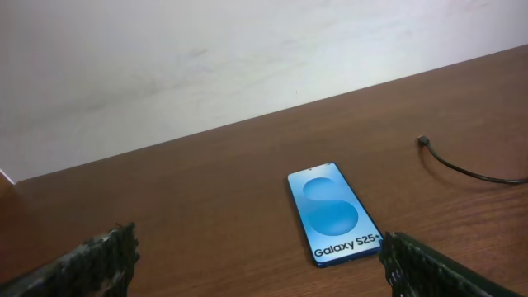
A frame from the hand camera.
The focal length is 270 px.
Input: What's the grasp width for the phone at column 343, row 234? Round it.
Output: 0.07 meters
